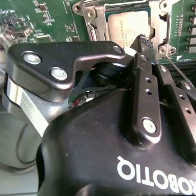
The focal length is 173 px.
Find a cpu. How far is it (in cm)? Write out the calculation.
Location: (124, 24)
Opposite edges: (108, 32), (149, 26)
Span in the image = sqrt((149 - 108)^2 + (32 - 26)^2) = 41 px
True span: about 4.0 cm
Distance from the camera = focal length * true span / span in the image = 173 * 4.0 / 41 = 16.9 cm
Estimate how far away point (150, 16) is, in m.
0.161
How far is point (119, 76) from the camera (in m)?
0.108
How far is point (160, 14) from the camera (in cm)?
16.4
